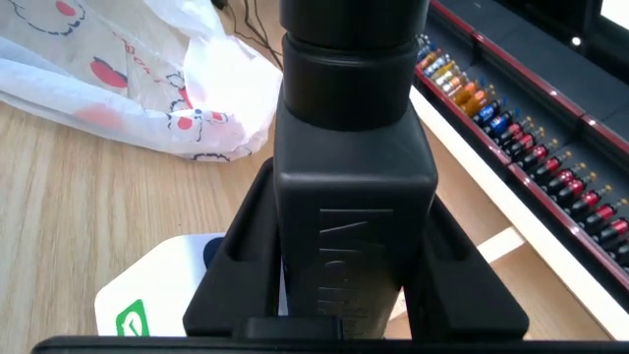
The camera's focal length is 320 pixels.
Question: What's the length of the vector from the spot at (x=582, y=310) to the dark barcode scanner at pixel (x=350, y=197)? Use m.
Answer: 0.299 m

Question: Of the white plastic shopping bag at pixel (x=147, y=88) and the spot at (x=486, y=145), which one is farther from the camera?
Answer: the spot at (x=486, y=145)

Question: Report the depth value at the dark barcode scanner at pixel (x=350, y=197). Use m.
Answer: 0.070 m

